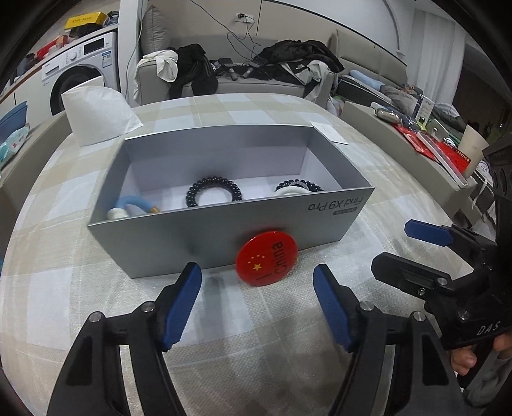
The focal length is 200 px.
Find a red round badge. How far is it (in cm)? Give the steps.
Location: (269, 254)
Edge pixels: (242, 279), (291, 237)
Span in the image = √((291 − 242)² + (279 − 237)²) = 65 px
Real span ≈ 4.1 cm
Distance = focal length × real span / span in the image = 200 × 4.1 / 65 = 12.6 cm
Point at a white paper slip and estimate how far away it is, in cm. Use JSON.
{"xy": [338, 139], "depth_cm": 31.9}
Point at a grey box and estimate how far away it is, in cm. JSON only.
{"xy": [157, 166], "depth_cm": 16.1}
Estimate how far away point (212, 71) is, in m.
0.994
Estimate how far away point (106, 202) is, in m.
0.097
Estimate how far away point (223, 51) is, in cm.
108.1
